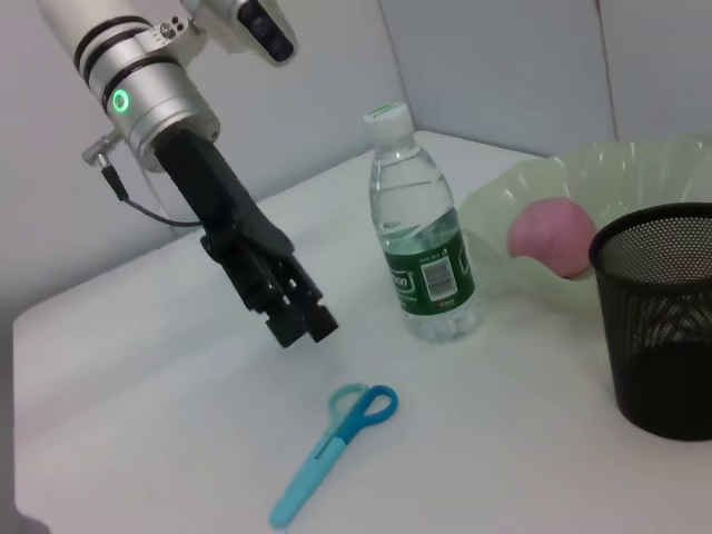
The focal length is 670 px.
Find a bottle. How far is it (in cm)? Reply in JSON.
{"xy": [414, 214], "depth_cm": 46.0}
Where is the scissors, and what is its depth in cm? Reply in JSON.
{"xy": [349, 422], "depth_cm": 45.1}
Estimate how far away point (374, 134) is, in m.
0.444
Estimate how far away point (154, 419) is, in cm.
53.4
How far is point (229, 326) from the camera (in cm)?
63.2
